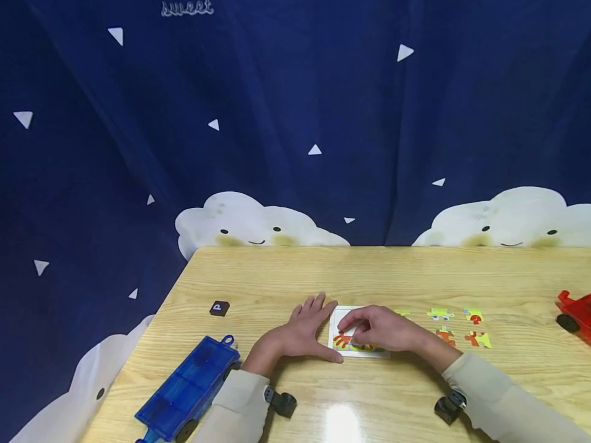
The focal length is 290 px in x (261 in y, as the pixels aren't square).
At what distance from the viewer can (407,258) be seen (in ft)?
2.190

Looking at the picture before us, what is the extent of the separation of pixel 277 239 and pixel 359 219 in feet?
0.726

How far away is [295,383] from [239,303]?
21.5cm

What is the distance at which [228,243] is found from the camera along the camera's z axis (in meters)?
0.785

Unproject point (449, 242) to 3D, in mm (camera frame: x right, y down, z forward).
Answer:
(365, 54, 668)

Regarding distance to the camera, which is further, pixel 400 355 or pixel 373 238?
pixel 373 238

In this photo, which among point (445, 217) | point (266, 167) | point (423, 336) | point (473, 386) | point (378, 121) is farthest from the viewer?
point (445, 217)

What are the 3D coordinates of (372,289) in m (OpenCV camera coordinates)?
(0.163, 0.160, 0.609)

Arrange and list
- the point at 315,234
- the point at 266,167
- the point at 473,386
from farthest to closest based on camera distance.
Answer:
the point at 315,234, the point at 266,167, the point at 473,386

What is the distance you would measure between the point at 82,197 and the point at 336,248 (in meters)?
0.507

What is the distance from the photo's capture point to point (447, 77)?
405 millimetres

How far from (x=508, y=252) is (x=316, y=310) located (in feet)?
1.527

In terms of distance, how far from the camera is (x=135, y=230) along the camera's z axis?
0.609 metres

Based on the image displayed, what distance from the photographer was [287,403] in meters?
0.448

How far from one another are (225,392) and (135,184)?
45.3 centimetres

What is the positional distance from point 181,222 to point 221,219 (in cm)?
10.0

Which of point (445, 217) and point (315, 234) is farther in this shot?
point (315, 234)

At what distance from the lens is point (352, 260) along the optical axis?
69.1cm

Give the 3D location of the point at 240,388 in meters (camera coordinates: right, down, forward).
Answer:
(-0.074, 0.254, 0.410)

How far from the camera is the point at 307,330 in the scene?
0.499 meters

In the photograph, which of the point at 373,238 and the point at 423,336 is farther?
the point at 373,238

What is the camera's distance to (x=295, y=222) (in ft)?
2.228

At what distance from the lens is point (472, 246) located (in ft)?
2.186
